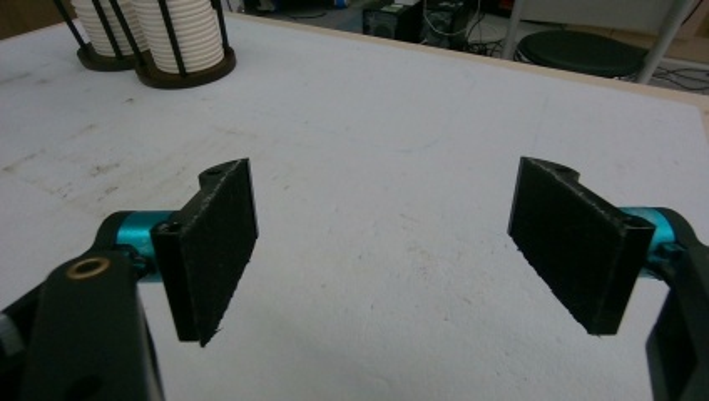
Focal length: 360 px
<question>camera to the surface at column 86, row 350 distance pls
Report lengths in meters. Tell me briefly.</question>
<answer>The surface at column 86, row 350 is at a depth of 0.049 m.</answer>
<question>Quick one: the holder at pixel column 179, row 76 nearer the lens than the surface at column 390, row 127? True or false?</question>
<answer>False.</answer>
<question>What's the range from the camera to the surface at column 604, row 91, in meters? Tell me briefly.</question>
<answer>The surface at column 604, row 91 appears at a camera distance of 0.357 m.</answer>
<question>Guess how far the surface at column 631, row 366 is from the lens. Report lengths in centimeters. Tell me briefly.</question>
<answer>The camera is separated from the surface at column 631, row 366 by 16.4 cm.</answer>
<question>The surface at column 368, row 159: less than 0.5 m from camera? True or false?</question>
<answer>True.</answer>
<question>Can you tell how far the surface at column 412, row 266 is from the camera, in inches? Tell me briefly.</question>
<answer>The camera sees the surface at column 412, row 266 at a depth of 8.1 in.</answer>
